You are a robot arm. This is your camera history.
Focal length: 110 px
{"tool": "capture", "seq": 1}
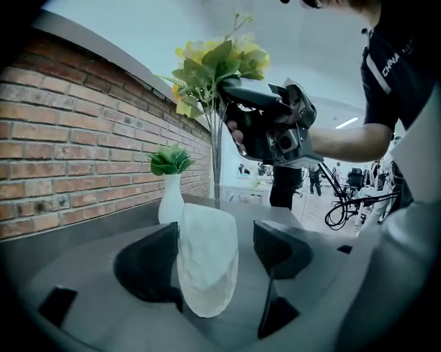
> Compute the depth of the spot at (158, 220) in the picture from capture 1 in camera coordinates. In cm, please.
Its depth is about 39.0 cm.
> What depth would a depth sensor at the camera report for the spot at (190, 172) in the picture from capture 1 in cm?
100.4 cm or so.
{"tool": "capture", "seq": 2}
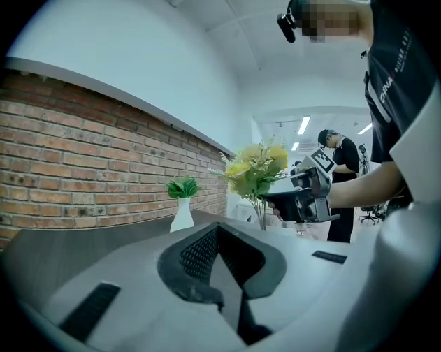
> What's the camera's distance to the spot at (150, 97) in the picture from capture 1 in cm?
46.4 cm.
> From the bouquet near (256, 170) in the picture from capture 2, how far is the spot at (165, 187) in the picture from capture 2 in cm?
~68.8 cm
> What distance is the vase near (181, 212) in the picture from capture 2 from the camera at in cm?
It's about 44.7 cm away.
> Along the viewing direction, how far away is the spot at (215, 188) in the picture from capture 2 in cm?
Depth: 126.2 cm.
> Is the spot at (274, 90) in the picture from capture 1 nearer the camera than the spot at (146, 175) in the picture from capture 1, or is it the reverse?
the spot at (274, 90) in the picture from capture 1
